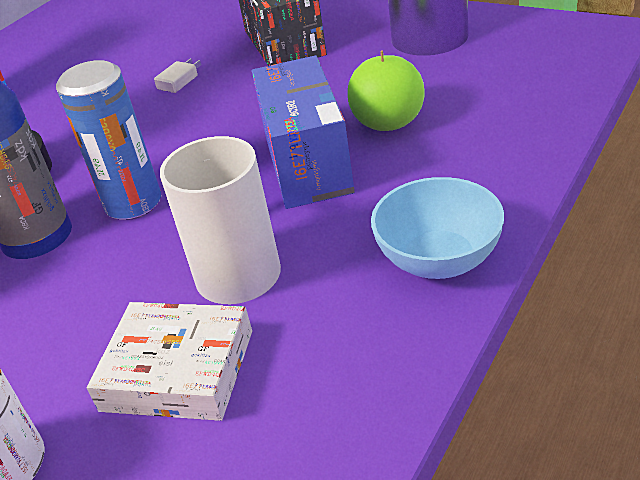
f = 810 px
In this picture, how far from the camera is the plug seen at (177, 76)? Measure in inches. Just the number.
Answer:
34.8
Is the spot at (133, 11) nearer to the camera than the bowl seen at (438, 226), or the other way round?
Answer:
bowl seen at (438, 226)
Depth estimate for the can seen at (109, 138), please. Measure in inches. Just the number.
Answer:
26.0
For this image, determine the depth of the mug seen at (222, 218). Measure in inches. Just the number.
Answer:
22.2
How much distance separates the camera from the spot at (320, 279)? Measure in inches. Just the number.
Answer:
24.6
